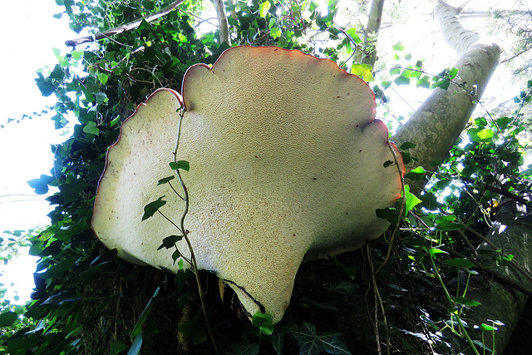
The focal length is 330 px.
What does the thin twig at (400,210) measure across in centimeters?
0.5 cm
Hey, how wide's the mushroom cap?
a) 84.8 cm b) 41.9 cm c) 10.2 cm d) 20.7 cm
b
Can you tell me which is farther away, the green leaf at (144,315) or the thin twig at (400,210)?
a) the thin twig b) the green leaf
a
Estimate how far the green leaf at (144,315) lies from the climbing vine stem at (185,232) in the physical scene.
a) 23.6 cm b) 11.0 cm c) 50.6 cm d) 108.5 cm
b
